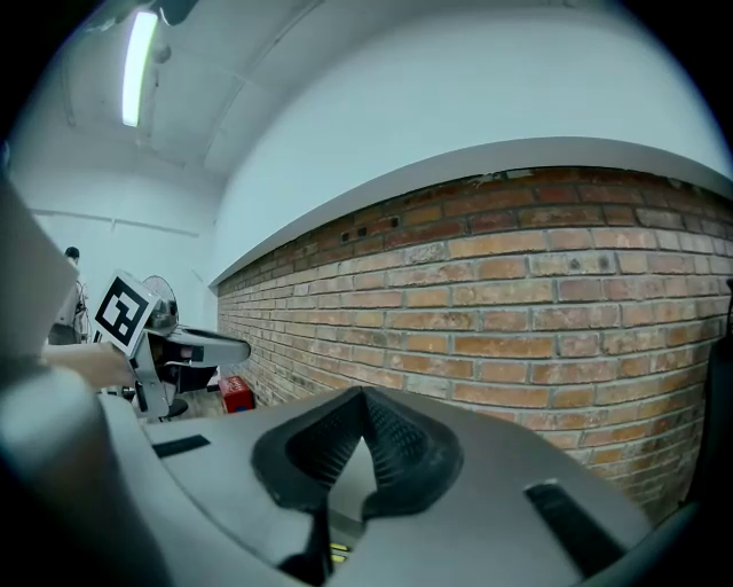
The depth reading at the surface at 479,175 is 0.349 metres.
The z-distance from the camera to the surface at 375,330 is 0.499 metres.
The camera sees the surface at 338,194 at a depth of 0.432 metres.
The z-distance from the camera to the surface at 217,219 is 1.812 metres.
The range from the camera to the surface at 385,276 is 0.494 metres.
